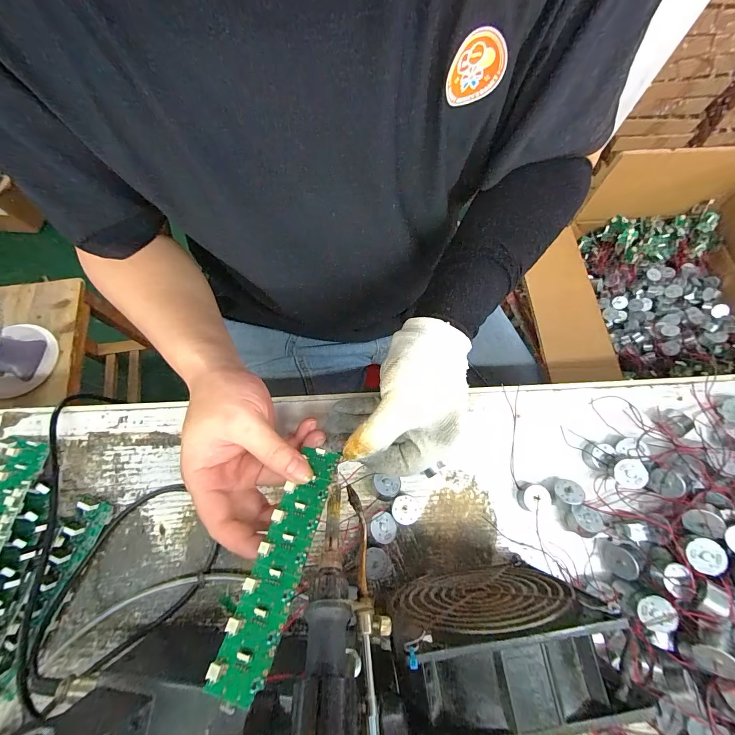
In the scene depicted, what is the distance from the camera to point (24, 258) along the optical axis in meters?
1.051

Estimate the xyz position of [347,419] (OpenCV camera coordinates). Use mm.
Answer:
(-16, 41, 260)

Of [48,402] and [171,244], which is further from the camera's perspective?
[48,402]

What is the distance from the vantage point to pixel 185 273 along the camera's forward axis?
33.9cm

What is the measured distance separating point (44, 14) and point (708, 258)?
0.871 m

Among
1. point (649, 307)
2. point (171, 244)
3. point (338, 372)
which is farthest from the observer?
point (649, 307)

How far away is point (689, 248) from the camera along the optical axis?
0.580 metres

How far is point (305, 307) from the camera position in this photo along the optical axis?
0.373 meters

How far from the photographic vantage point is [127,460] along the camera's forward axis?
11.74 inches

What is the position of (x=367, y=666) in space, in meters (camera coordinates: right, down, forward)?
(0.000, 0.139, 0.153)

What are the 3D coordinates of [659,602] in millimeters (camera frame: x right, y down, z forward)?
(210, 169, 237)

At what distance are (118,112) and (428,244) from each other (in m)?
0.266

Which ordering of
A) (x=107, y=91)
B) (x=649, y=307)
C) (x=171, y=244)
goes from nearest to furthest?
(x=107, y=91) → (x=171, y=244) → (x=649, y=307)

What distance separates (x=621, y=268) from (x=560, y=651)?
2.114 feet

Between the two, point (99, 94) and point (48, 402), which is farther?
point (48, 402)

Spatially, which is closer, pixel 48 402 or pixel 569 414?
pixel 569 414

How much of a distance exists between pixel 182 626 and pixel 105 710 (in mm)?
76

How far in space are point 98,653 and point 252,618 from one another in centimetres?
17.6

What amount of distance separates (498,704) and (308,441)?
0.579ft

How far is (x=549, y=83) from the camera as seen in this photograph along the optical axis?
0.222 m

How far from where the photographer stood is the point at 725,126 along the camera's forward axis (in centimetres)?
104.4

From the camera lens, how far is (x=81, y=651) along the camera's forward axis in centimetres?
25.5

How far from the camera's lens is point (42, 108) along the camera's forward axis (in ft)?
0.656
